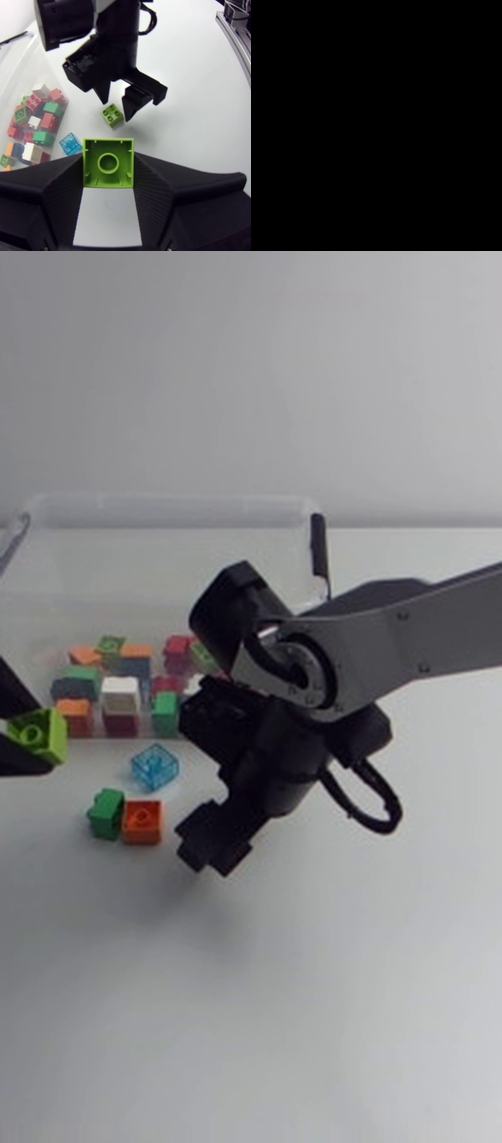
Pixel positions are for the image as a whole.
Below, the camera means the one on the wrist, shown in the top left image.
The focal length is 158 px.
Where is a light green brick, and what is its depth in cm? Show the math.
Pixel: (108, 162)
Edges: (108, 138), (108, 188)
Size in pixels = 188 - 138 = 50 px
Real size ≈ 3.2 cm
Depth = focal length · real size / size in pixels = 158 · 3.2 / 50 = 10.1 cm
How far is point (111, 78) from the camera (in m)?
0.212
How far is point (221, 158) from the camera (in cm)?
21.8
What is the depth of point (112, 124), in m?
0.296
